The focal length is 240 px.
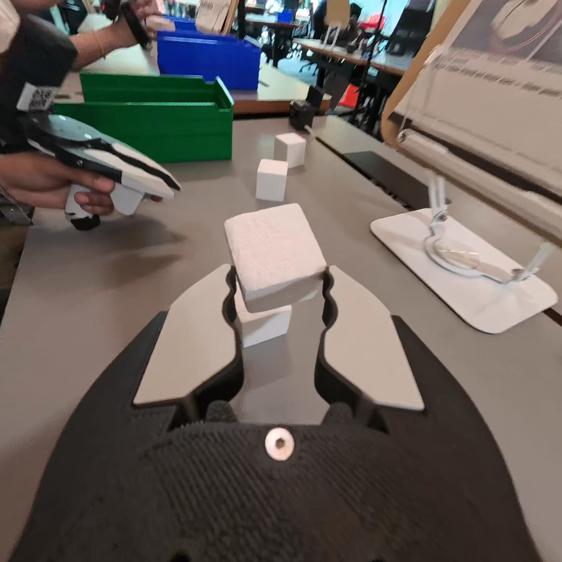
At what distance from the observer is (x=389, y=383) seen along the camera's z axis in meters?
0.068

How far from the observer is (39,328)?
0.772 feet

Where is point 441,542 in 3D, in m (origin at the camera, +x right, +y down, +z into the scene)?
(0.026, 0.043, 0.039)

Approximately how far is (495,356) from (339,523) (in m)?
0.313

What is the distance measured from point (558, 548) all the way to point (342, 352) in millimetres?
253

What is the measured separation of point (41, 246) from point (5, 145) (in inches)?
4.65

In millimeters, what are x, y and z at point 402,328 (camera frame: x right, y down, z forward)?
(45, 18, 87)

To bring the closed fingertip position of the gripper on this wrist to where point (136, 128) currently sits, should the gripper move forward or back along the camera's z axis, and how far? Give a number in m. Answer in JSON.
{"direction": "forward", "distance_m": 0.268}

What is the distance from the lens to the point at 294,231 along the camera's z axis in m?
0.136

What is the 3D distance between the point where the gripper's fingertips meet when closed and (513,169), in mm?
230

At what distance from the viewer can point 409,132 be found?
27.0 cm

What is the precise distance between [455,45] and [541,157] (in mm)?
159

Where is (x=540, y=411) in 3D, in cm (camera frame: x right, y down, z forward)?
(24.6, 12.3, 22.3)

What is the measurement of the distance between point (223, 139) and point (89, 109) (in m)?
0.213

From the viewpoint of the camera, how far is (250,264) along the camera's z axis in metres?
0.127

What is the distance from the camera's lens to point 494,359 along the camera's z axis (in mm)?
254

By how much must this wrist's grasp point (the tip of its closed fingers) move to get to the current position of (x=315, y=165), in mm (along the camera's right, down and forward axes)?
(76, -250, 380)

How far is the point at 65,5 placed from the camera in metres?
2.843

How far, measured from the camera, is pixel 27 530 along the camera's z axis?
1.65 inches

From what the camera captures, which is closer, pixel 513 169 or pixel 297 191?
pixel 513 169

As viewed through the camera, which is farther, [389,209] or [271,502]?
[389,209]

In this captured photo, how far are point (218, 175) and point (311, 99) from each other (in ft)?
1.353

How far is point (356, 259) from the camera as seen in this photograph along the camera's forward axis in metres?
0.340

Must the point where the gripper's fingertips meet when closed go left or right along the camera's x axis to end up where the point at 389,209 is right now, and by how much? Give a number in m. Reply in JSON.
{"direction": "right", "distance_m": 0.200}

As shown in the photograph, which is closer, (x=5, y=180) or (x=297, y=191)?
(x=5, y=180)

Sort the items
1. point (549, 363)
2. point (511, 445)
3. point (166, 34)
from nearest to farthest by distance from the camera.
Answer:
point (511, 445), point (549, 363), point (166, 34)

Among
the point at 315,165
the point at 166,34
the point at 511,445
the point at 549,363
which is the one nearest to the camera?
the point at 511,445
